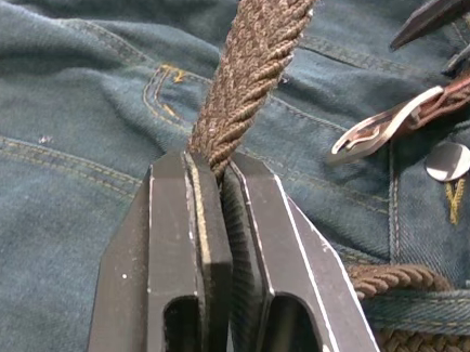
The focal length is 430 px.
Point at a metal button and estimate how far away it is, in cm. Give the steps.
Pixel: (449, 160)
Edges: (432, 177), (465, 145)
Apparent size = √((465 − 432)² + (177 − 145)²) = 46 px
Real size ≈ 1.8 cm
Distance = focal length × real size ÷ apparent size = 430 × 1.8 ÷ 46 = 16.8 cm
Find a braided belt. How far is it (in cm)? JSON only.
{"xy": [260, 60], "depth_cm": 9.2}
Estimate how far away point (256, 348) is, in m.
0.063
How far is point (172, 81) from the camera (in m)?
0.251
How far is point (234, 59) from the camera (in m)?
0.100
